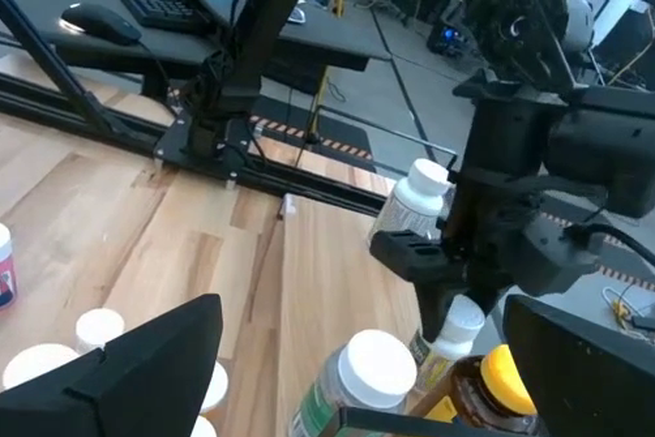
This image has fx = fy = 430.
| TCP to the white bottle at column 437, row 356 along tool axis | 225 mm |
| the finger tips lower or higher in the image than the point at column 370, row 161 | lower |
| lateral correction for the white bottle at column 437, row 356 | right |
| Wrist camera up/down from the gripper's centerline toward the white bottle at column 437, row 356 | down |
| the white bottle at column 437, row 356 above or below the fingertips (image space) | below |
